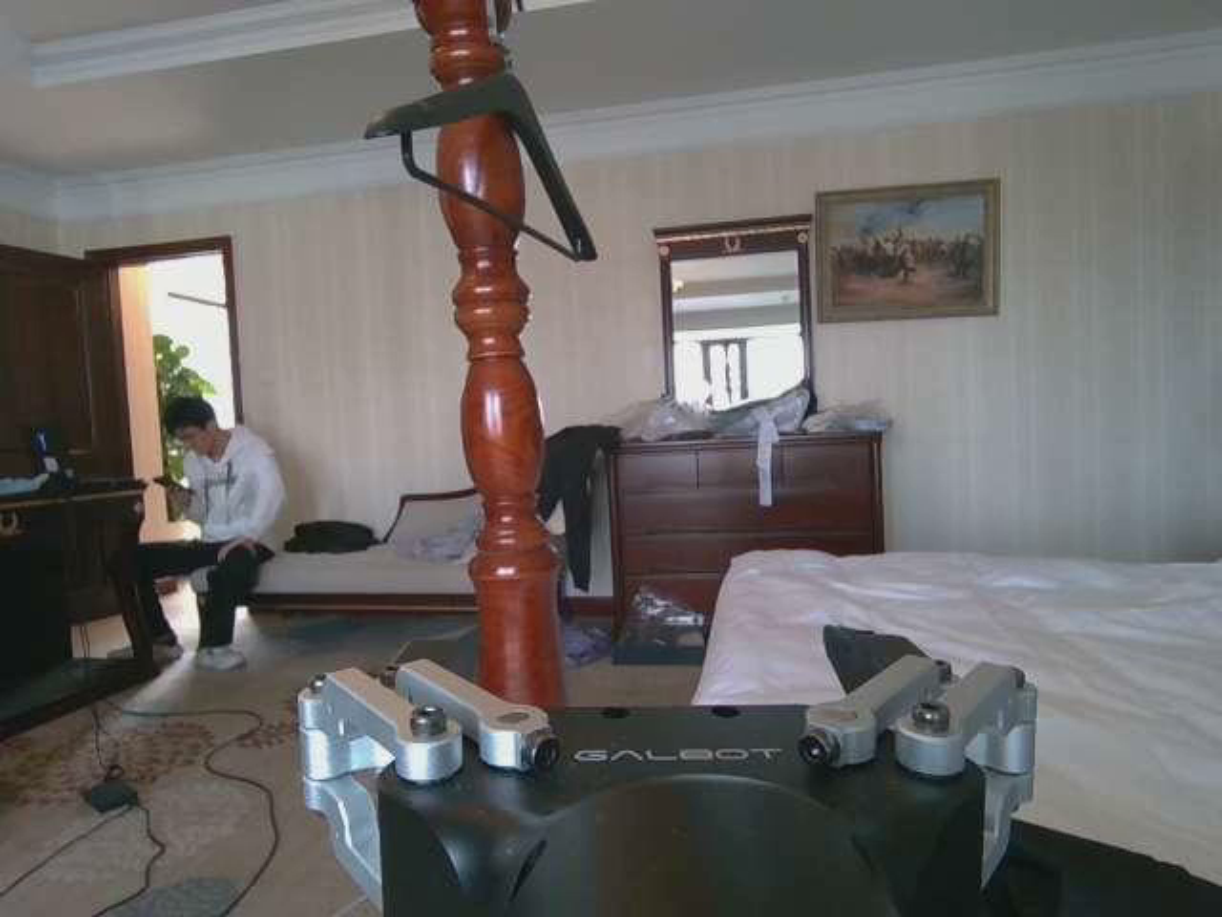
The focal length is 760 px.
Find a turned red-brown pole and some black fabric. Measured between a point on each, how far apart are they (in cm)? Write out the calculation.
Turned red-brown pole: pixel (516, 564), depth ≈ 72.3 cm
Black fabric: pixel (325, 535), depth ≈ 386.3 cm
Offset across the image ≈ 141.4 cm
Depth offset = 386.3 − 72.3 = 314.0 cm
Straight-line distance = √(offset across the image² + depth offset²) = √(141.4² + 314.0²) = 344.4 cm
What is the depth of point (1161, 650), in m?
1.00
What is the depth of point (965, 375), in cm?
350.1
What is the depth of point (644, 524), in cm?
334.9
